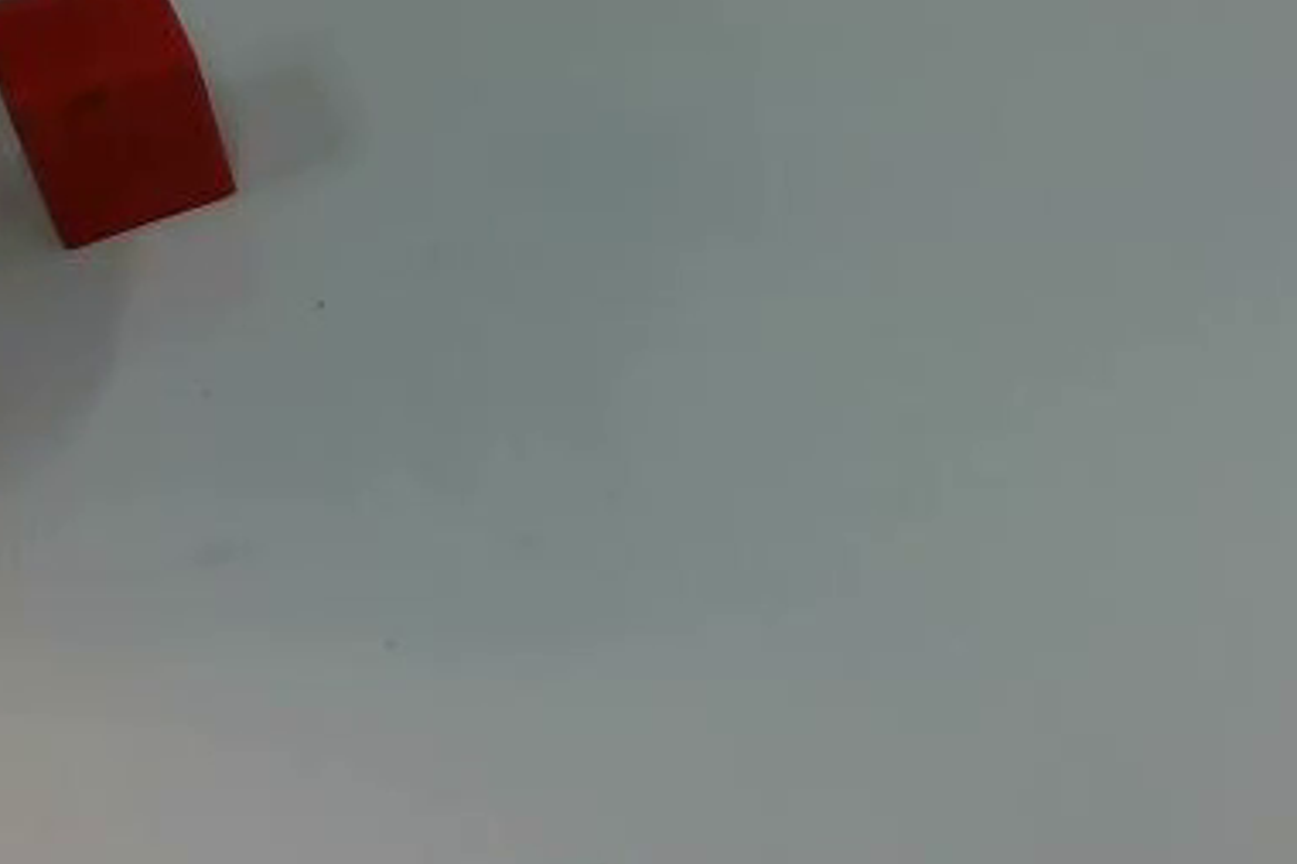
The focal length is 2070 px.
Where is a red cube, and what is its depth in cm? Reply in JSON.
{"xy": [110, 100], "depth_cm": 53.5}
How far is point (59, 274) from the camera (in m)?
0.559
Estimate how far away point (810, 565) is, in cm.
48.6
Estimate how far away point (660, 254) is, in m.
0.554
